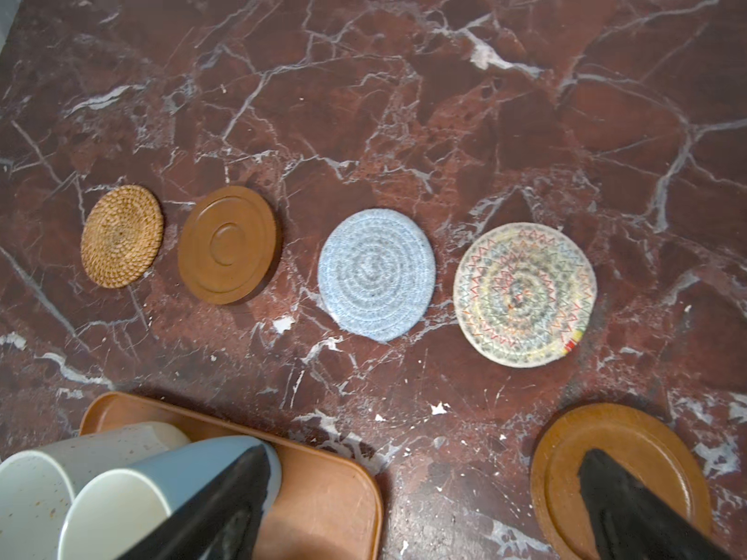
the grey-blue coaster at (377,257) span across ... 10.7cm.
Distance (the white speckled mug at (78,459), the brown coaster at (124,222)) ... 23.5cm.
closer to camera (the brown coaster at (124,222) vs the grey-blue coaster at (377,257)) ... The grey-blue coaster.
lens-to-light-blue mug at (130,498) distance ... 19.8cm.
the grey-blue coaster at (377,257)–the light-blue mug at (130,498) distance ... 21.9cm.
